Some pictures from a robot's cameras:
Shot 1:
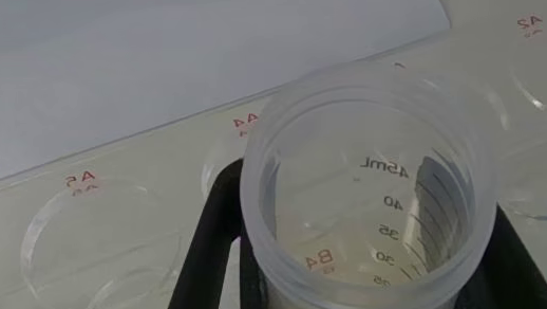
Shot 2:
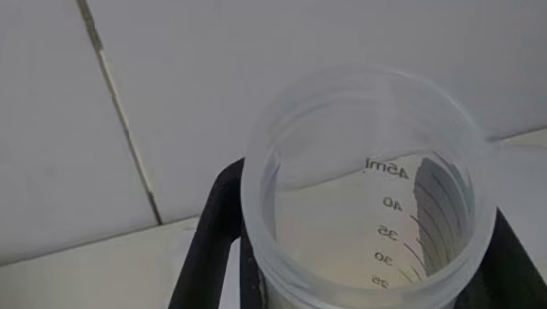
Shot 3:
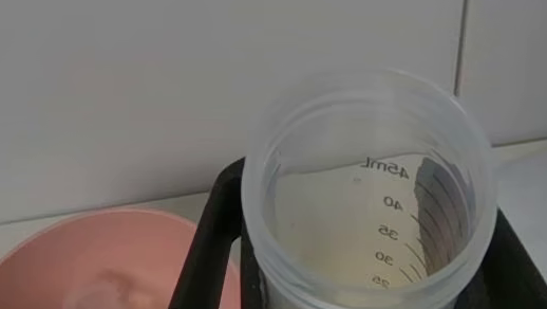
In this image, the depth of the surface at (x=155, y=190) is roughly 461 mm.
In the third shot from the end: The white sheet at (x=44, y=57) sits 260 mm from the camera.
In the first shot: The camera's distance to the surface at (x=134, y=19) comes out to 270 mm.
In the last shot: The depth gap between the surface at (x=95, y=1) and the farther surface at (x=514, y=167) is 93 mm.
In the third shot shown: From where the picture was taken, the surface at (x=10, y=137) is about 410 mm away.
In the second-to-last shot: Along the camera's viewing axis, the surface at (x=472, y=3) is 436 mm out.
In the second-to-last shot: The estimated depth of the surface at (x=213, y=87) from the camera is 432 mm.
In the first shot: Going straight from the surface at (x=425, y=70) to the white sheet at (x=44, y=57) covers 141 mm.
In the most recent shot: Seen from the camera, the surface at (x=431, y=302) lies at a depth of 89 mm.
